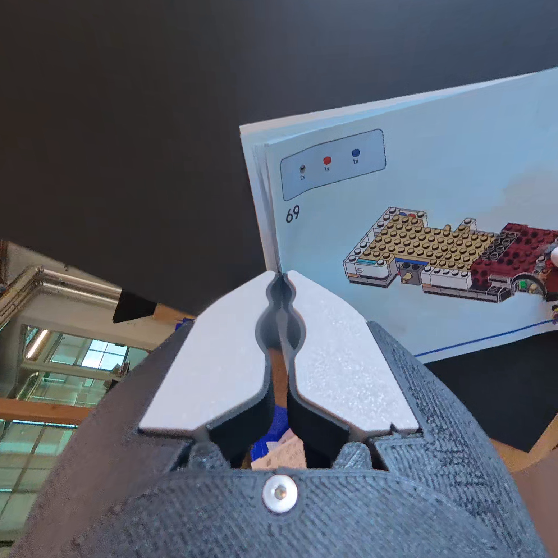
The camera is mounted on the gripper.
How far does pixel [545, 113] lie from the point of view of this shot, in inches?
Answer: It's 5.0 inches away.
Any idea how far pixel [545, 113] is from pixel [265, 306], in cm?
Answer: Roughly 14.5 centimetres in a straight line.
